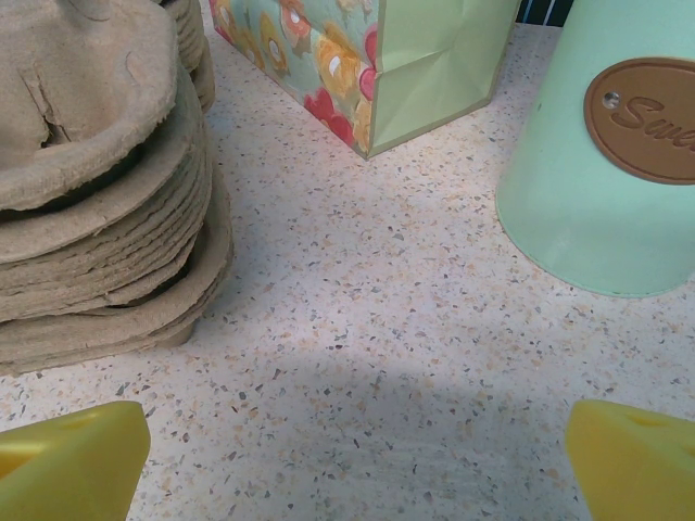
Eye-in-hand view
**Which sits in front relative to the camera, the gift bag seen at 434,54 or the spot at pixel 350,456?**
The spot at pixel 350,456.

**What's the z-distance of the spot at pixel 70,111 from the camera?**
Roughly 14.9 cm.

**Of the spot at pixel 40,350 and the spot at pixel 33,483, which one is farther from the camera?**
The spot at pixel 40,350.

